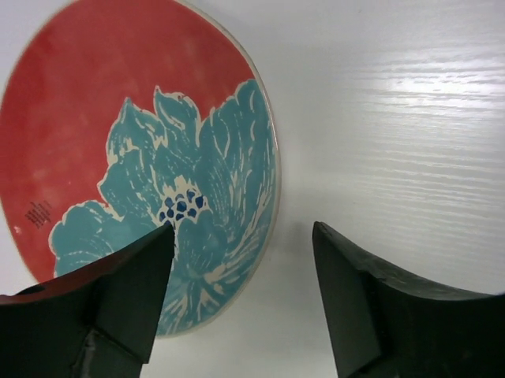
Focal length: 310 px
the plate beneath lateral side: left
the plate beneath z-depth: 19.8 cm
